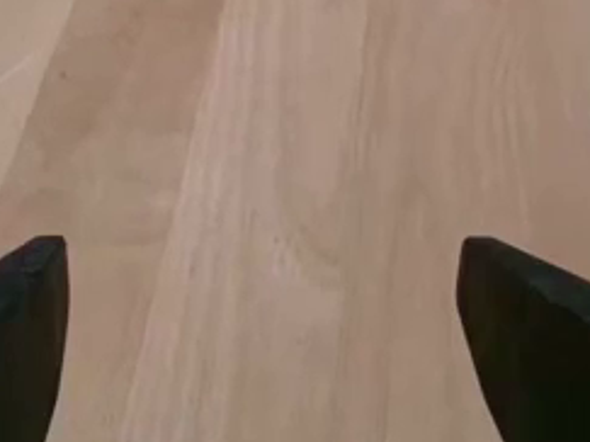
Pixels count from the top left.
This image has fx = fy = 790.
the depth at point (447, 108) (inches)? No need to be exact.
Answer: ~9in
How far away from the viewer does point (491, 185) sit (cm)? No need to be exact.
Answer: ~22cm
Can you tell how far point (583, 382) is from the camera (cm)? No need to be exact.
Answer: ~8cm
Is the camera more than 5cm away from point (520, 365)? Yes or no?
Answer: yes
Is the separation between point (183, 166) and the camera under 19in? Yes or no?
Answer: yes
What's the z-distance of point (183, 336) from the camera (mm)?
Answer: ~189mm
